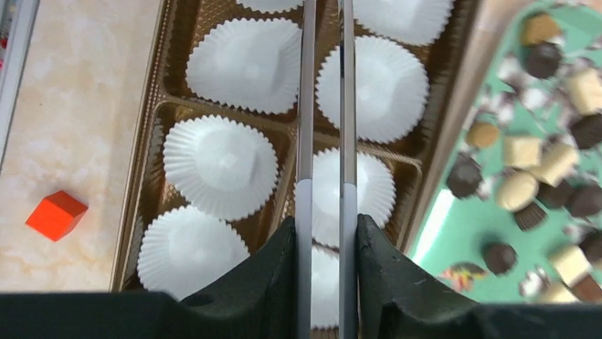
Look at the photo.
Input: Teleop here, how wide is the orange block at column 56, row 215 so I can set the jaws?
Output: approx. 0.03 meters
